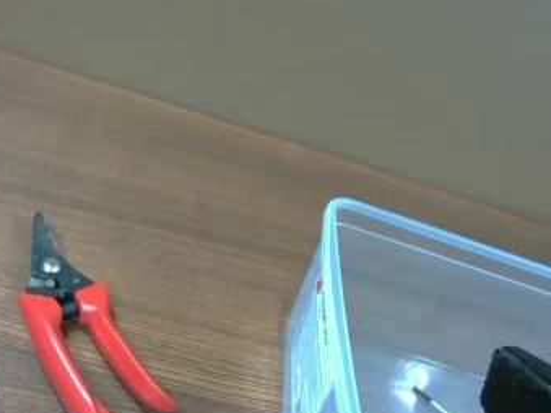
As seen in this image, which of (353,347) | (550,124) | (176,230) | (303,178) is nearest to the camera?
(353,347)

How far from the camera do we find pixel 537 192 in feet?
2.274

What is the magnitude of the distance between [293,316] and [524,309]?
15.2 centimetres

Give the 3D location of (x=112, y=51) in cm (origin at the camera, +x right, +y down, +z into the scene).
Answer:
(-18.5, -17.6, 58.2)

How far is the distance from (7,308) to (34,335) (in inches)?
1.41

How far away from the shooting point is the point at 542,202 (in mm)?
701

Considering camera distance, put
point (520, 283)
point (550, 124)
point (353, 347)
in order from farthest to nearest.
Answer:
point (550, 124) > point (353, 347) > point (520, 283)

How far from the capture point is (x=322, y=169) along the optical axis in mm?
610

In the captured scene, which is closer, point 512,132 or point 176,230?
point 176,230

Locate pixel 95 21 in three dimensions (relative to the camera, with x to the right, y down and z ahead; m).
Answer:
(-0.200, -0.204, 0.563)

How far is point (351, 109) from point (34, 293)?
17.04 inches

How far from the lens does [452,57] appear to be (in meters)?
0.595

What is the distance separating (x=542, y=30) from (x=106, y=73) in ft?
1.594

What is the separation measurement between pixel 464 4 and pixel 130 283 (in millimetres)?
453

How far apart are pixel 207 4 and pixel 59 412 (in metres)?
0.439

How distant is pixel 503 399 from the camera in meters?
0.094

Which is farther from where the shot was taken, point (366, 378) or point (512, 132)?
point (512, 132)

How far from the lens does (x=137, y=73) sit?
1.959 feet

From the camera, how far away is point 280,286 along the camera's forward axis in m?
0.406

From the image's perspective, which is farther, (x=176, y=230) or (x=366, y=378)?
(x=176, y=230)

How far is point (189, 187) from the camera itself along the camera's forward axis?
1.556ft

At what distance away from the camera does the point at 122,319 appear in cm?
32.2

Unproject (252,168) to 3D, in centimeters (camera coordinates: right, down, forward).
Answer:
(-2.5, -4.0, 55.3)
